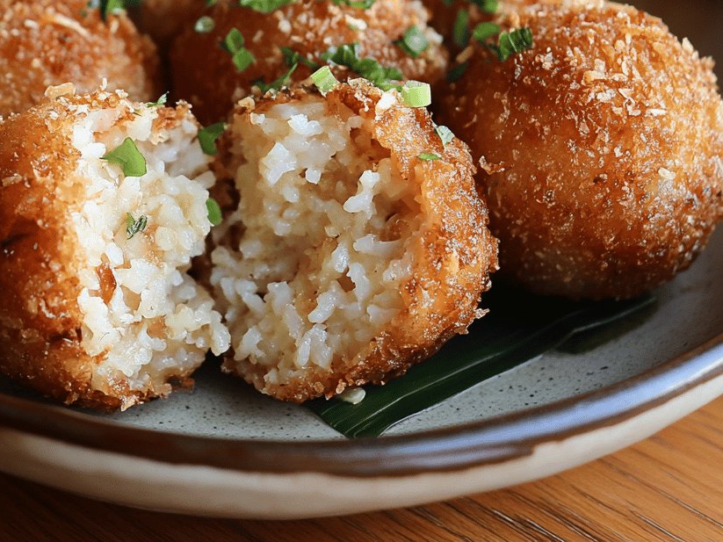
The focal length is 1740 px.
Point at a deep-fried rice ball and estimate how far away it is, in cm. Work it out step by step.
Position in the image: (82, 250)
Endpoints: (57, 91), (106, 407)
Size in pixels = √((106 - 57)² + (407 - 91)²) = 320 px
Real size ≈ 5.1 cm
Distance from the camera = focal length × real size / size in pixels = 1740 × 5.1 / 320 = 27.7 cm
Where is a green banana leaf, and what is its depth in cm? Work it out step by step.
Position in the image: (485, 355)
Endpoints: (322, 420), (652, 295)
Size in pixels = √((652 - 322)² + (420 - 295)²) = 353 px
Real size ≈ 6.0 cm
Distance from the camera = focal length × real size / size in pixels = 1740 × 6.0 / 353 = 29.6 cm
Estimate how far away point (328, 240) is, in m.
0.287
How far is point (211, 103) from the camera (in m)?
0.317
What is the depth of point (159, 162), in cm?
28.7
